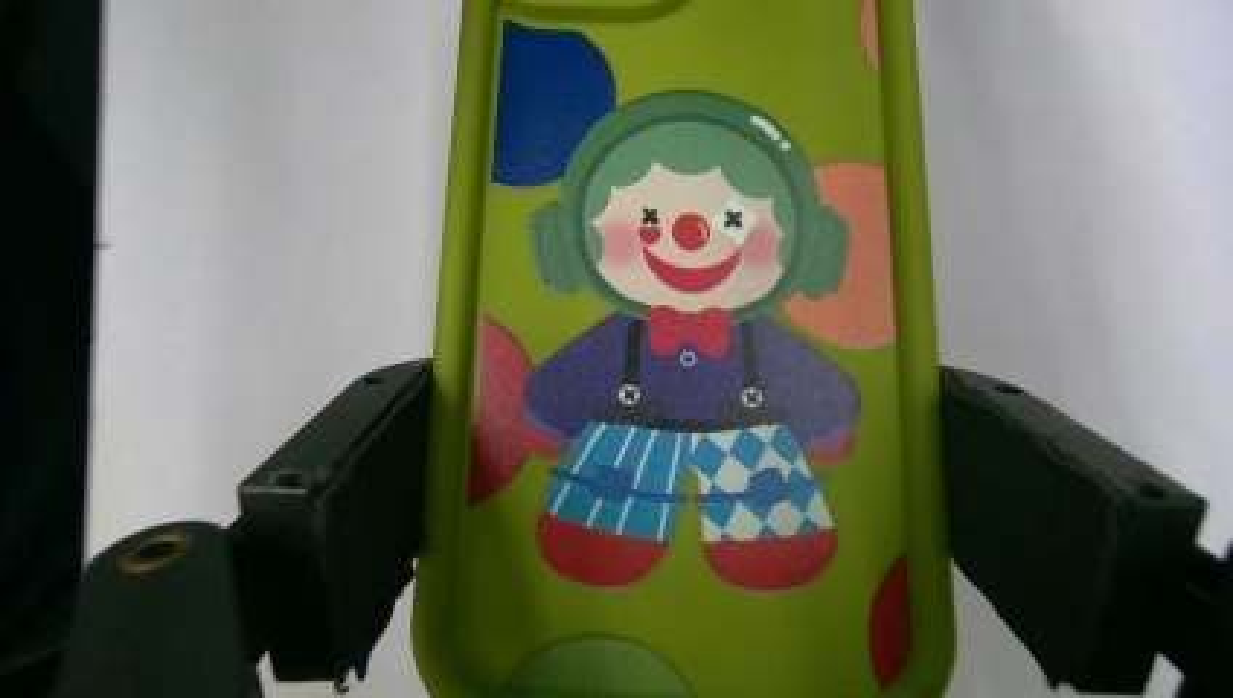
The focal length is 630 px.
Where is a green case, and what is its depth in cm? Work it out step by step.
Position in the image: (687, 516)
Edges: (437, 349), (934, 349)
Size in pixels = 934 - 437 = 497 px
Actual size ≈ 6.5 cm
Distance from the camera = focal length × actual size / size in pixels = 630 × 6.5 / 497 = 8.2 cm
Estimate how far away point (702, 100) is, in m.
0.090
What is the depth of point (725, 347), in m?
0.083
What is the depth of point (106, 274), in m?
0.165
